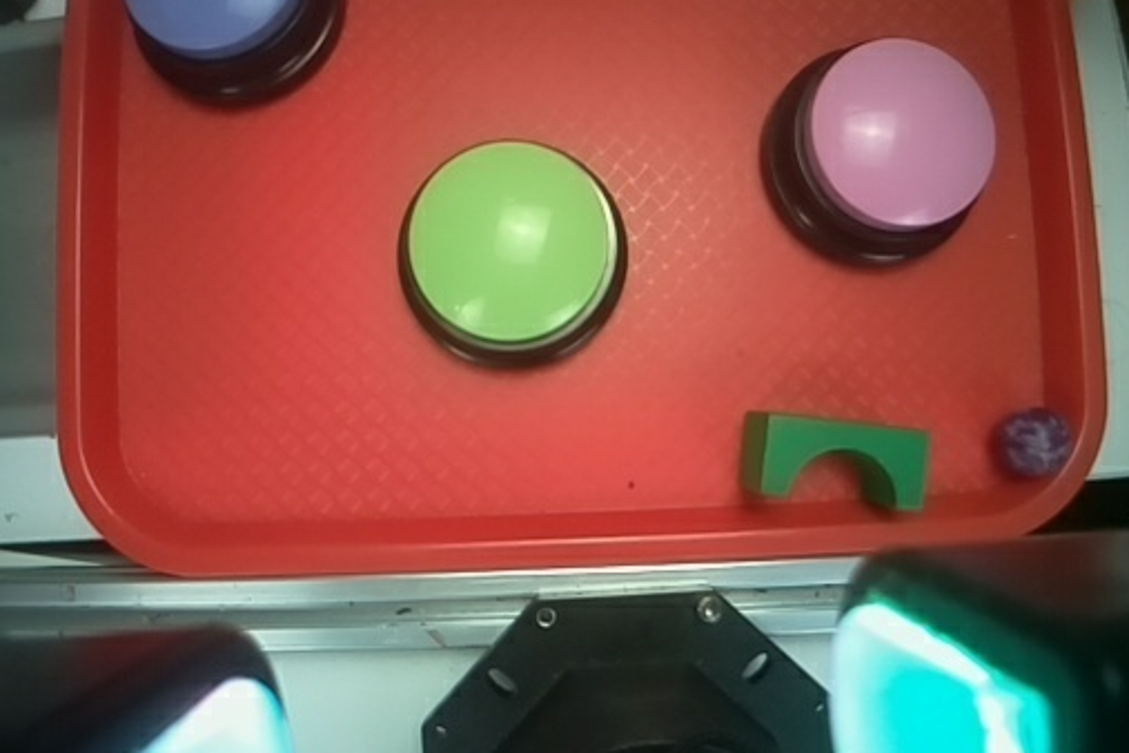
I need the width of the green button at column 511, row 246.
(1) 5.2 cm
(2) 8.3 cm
2
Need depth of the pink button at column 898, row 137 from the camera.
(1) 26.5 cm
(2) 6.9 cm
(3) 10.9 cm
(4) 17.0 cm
1
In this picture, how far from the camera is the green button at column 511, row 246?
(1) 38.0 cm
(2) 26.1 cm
2
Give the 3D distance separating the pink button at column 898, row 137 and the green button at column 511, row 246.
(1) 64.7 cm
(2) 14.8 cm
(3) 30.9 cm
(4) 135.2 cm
2
